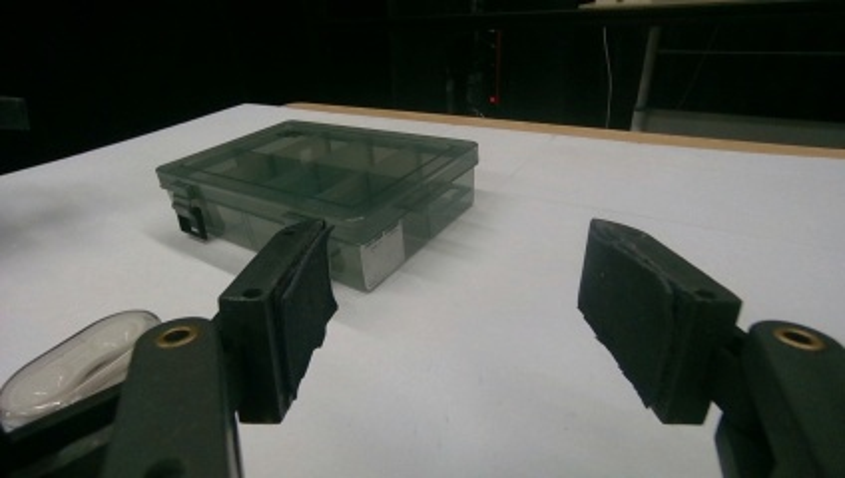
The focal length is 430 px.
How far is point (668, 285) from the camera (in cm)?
7.4
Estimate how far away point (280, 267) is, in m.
0.08
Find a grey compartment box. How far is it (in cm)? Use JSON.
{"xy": [234, 182], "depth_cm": 27.7}
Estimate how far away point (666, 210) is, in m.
0.30
